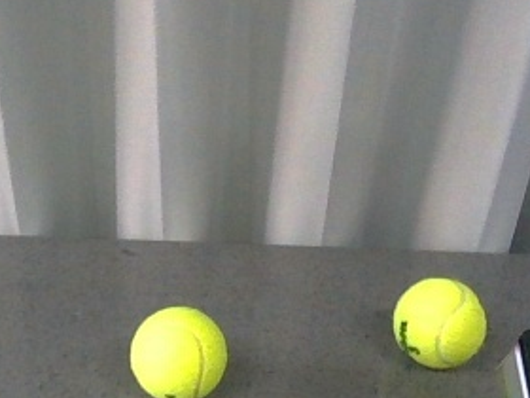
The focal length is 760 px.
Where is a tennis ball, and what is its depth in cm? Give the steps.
Pixel: (178, 345)
Edges: (131, 355), (226, 355)
Size in the image = 226 - 131 = 95 px
Actual size ≈ 6.5 cm
Depth = focal length * actual size / size in the image = 760 * 6.5 / 95 = 52.0 cm
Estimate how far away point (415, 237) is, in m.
0.76
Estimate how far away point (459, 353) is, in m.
0.56
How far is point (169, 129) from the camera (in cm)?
67.8
